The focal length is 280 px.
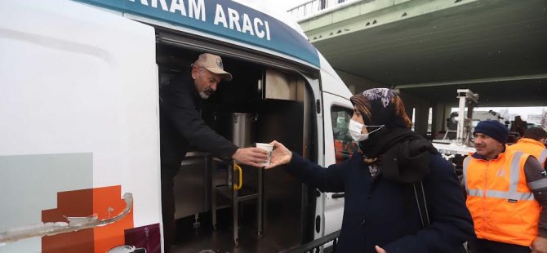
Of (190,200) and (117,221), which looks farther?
(190,200)

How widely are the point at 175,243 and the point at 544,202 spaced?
3.51 metres

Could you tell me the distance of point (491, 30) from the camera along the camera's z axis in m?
7.97

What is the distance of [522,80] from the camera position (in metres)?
14.3

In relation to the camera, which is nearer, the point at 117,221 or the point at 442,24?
the point at 117,221

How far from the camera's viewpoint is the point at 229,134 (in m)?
3.34

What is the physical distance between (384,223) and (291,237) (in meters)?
1.71

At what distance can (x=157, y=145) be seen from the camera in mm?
1325

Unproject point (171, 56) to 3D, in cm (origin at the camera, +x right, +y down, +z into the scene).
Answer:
(-92, -63, 254)

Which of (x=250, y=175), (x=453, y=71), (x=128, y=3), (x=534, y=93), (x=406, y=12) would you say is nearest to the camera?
(x=128, y=3)

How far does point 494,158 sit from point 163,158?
282cm

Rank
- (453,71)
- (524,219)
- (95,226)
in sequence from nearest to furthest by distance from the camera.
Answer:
(95,226), (524,219), (453,71)

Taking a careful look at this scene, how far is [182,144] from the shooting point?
81.0 inches

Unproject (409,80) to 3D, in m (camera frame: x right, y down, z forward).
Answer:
(8.05, -2.73, 16.62)

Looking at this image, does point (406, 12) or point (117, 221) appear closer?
point (117, 221)

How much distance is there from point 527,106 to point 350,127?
1551 inches

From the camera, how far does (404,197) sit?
1.34 m

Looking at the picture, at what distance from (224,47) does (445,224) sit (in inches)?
61.2

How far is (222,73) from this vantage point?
199 cm

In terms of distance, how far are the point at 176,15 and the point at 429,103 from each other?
28.3 m

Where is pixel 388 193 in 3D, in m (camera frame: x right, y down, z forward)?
(0.57, 0.33, 1.39)

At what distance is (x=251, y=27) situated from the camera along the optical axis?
1948mm

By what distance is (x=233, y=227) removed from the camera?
3.23 meters
